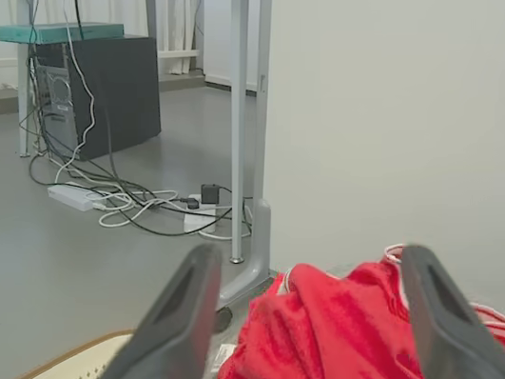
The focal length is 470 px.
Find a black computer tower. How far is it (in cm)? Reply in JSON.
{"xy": [117, 60], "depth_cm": 182.8}
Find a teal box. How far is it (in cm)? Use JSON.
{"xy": [45, 33], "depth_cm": 155.5}
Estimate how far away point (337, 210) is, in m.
0.948
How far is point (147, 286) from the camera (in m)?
1.147
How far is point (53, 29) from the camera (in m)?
1.563
